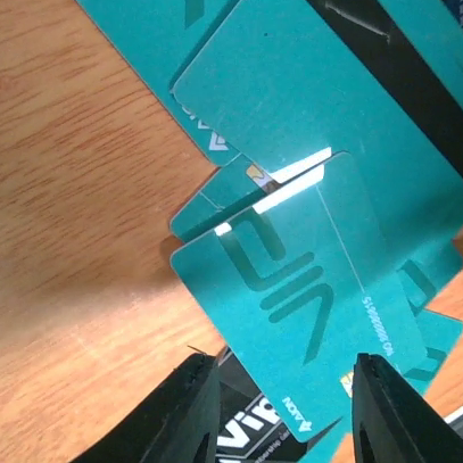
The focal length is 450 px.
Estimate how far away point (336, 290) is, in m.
0.133
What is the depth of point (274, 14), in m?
0.098
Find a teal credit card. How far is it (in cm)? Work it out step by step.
Location: (292, 278)
Edge pixels: (233, 349), (387, 257)
Span in pixels = sqrt((387 - 233)^2 + (349 - 257)^2) = 179 px
Physical span ≈ 5.3 cm
Distance = focal length * physical span / span in pixels = 450 * 5.3 / 179 = 13.3 cm
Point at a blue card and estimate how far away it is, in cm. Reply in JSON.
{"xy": [356, 73], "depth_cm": 11.0}
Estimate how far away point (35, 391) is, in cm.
11.3
